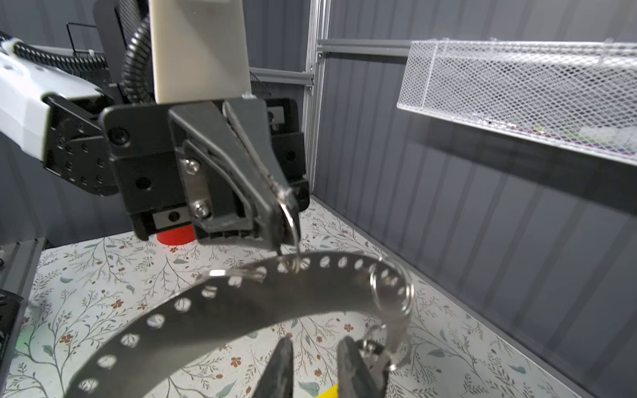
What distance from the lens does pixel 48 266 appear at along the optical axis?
1.796ft

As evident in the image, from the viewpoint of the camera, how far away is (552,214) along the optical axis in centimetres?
44.6

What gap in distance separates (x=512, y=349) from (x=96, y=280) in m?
0.809

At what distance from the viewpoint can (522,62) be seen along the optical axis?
14.95 inches

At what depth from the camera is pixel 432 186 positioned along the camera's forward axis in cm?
61.7

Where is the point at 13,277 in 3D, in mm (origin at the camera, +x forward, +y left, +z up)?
(512, 599, -145)

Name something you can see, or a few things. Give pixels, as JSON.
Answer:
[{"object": "keyring", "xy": [207, 298]}]

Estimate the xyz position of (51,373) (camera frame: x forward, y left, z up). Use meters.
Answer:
(0.371, 0.380, -0.233)

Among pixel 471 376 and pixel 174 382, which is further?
pixel 471 376

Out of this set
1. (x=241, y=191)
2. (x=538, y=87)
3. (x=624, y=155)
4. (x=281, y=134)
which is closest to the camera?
(x=241, y=191)

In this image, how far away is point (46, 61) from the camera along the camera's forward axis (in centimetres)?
21.0

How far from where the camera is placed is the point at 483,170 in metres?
0.521

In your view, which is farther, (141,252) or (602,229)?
(141,252)

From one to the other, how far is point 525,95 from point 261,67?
656mm

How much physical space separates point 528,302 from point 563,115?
1.080ft

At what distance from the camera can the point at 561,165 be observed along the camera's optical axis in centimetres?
42.6

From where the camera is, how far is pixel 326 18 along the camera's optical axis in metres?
0.805

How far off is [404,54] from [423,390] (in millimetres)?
616
